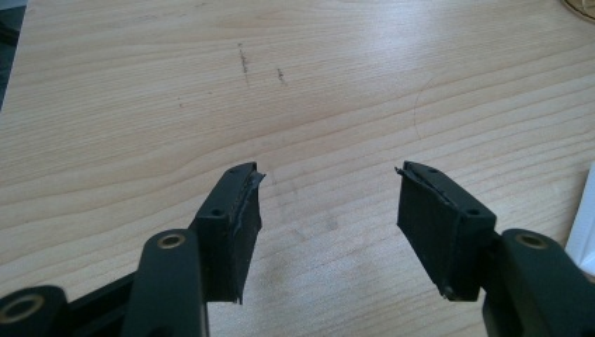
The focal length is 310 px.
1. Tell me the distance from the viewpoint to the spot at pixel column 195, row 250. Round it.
6 centimetres.
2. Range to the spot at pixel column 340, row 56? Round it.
20 centimetres.
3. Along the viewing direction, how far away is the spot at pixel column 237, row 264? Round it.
8 centimetres.
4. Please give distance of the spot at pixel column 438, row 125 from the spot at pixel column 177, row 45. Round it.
18 centimetres.
